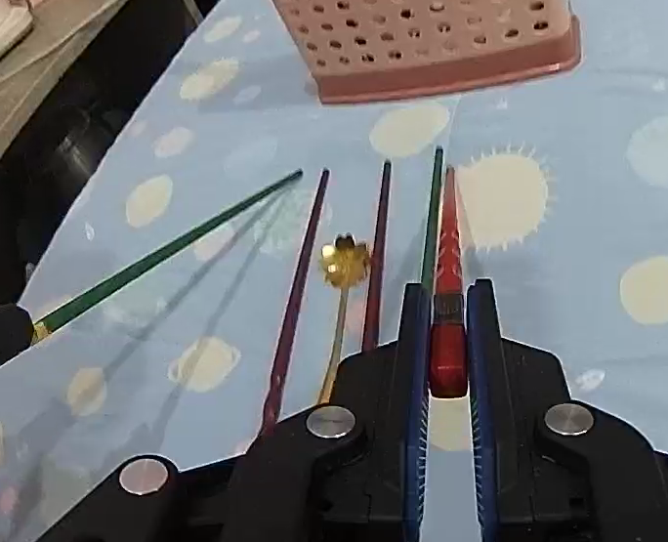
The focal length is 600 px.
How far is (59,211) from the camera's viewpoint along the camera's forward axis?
735 millimetres

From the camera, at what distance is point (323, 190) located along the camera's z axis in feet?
1.186

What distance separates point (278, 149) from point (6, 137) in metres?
0.294

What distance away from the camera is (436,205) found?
0.318 meters

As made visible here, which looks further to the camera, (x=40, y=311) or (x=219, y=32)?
(x=219, y=32)

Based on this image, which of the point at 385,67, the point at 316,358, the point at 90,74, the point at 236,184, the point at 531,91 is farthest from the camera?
the point at 90,74

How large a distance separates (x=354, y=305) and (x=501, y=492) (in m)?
0.236

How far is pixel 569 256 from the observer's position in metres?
0.264

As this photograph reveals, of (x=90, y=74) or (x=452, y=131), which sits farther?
(x=90, y=74)

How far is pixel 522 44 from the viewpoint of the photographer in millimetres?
329

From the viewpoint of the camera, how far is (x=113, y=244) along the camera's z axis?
0.423m

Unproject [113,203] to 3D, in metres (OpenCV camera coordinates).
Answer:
(-0.175, -0.046, 0.455)

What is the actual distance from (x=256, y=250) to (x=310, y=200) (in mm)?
44

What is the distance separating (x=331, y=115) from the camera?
40.5 cm

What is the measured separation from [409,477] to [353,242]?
0.244 metres

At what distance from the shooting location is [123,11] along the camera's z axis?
78.5 centimetres

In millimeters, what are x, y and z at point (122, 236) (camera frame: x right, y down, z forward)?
(-155, -19, 425)

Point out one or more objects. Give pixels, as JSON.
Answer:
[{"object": "red chopstick", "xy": [447, 251]}]
